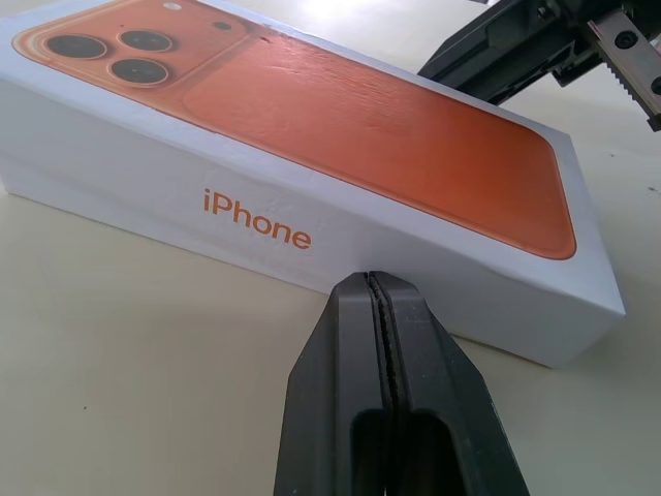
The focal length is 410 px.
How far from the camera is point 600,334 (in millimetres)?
96

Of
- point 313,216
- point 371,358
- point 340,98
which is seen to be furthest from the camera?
point 340,98

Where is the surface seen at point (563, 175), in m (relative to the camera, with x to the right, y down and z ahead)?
(0.076, -0.025, 0.133)

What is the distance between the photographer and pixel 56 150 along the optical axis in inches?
4.00

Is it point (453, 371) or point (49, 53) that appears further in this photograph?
point (49, 53)

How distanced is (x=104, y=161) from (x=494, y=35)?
0.141 m

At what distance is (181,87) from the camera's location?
0.343 ft

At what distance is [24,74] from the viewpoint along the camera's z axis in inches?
3.62

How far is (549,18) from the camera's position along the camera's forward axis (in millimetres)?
141

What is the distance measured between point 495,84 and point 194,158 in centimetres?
12.7

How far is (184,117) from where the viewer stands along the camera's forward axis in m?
0.095

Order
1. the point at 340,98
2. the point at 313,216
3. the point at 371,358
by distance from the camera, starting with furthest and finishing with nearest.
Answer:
the point at 340,98
the point at 313,216
the point at 371,358

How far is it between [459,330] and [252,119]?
0.076 meters

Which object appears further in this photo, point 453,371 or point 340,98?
point 340,98

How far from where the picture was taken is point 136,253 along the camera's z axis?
0.115 m

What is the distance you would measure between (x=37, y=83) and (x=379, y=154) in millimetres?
82

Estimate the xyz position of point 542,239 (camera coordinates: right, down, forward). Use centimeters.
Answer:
(5.2, -0.3, 10.0)

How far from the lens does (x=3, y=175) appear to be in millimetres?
113

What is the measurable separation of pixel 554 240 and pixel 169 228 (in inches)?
3.93

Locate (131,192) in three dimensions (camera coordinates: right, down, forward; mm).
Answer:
(-52, -15, 104)

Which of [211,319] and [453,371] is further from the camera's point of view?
[211,319]

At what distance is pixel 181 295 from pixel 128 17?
0.091 metres

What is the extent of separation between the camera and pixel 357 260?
0.099 meters
